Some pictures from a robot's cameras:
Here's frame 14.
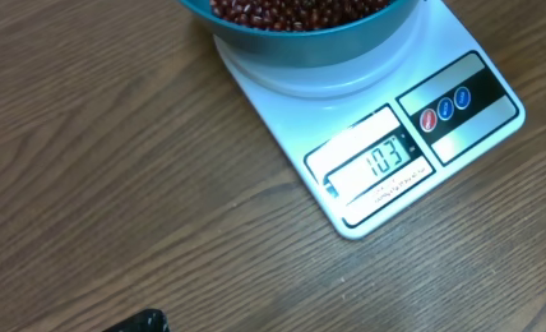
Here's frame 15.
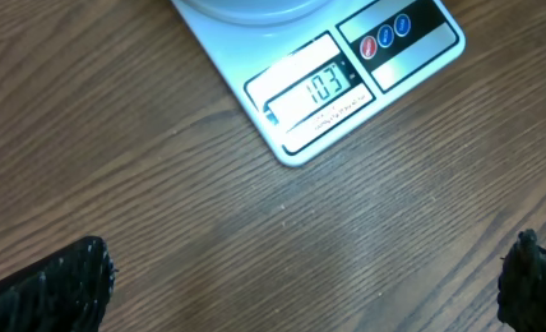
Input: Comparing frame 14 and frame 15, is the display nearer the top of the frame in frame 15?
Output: Yes
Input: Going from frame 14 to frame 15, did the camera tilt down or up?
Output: Down
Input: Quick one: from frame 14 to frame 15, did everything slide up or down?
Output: Up
